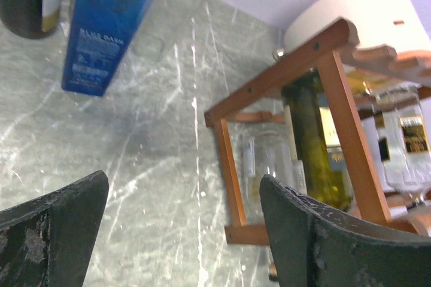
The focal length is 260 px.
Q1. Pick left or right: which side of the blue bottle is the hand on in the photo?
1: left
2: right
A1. 2

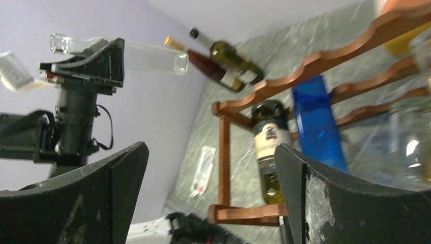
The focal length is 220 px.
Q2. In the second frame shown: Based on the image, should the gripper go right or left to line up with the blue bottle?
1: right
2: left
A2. 1

